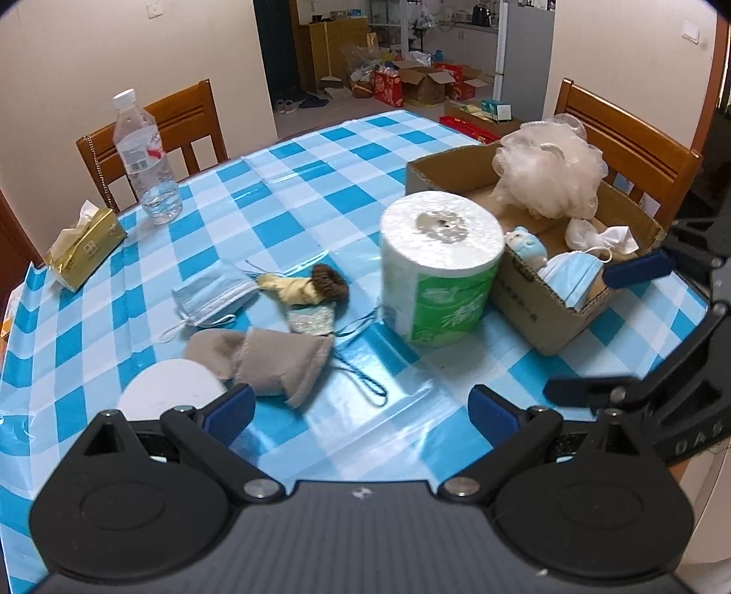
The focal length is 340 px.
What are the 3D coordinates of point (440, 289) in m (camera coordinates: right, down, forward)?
(0.058, -0.013, 0.245)

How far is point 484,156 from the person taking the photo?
41.1 centimetres

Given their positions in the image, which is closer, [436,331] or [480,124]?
[436,331]

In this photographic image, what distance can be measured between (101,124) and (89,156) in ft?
3.889

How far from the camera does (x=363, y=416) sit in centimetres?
26.8

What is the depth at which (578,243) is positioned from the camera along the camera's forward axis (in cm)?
33.9

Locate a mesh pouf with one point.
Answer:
(548, 177)

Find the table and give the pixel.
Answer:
[320, 182]

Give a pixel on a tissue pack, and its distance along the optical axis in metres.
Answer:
(84,246), 0.382 metres

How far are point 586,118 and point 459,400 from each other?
2.517 feet

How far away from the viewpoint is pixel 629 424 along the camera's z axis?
0.228ft

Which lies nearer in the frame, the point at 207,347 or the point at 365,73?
the point at 207,347

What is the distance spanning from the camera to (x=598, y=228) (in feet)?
1.251

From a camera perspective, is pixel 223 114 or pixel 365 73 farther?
pixel 365 73

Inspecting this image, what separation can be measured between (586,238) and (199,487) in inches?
16.76

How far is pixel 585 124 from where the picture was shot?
59.6cm

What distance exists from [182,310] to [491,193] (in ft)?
1.274

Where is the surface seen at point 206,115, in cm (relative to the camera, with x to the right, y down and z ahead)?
(-41.1, -50.8, 73.2)

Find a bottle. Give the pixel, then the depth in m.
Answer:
[145,156], 0.374 m

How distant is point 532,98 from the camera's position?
169.9 cm

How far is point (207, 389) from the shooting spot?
211mm
